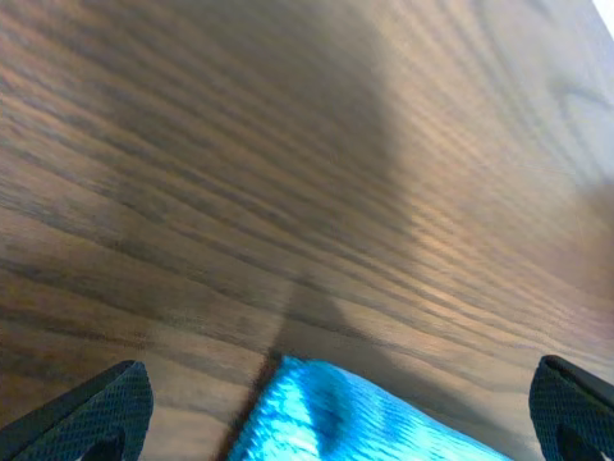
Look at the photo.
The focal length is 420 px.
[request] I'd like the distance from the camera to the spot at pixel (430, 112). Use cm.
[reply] 18.5
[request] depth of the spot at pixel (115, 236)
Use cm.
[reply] 10.9
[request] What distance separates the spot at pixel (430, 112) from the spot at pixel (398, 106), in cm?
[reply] 2.2
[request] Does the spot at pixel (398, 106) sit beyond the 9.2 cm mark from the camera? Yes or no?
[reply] Yes.
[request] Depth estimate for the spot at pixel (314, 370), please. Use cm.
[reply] 13.6
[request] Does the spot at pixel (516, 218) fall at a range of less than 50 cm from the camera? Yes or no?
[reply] Yes.
